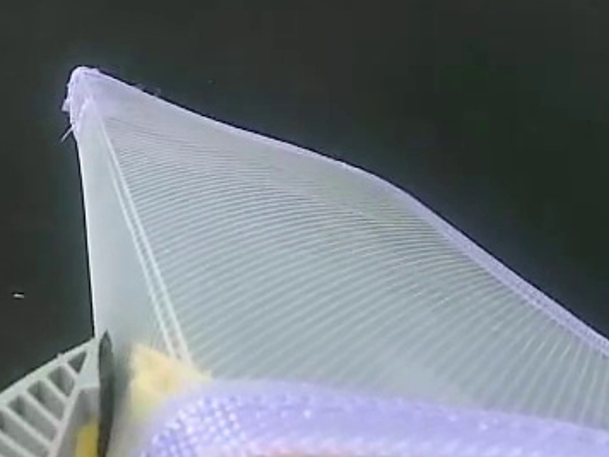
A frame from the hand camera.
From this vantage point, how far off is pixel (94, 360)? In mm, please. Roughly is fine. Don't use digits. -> one hundred twenty-nine millimetres
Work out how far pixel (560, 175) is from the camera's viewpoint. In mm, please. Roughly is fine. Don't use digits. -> three hundred sixty millimetres
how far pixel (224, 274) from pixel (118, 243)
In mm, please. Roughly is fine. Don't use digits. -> twenty-five millimetres
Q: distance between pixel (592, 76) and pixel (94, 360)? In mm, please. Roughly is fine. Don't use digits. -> three hundred seven millimetres
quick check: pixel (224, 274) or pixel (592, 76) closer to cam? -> pixel (224, 274)
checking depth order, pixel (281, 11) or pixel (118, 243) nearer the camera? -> pixel (118, 243)
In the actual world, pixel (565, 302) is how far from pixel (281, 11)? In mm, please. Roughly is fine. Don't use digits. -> one hundred seventy-four millimetres
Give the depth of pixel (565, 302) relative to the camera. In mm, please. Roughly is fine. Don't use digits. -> three hundred fifty-two millimetres
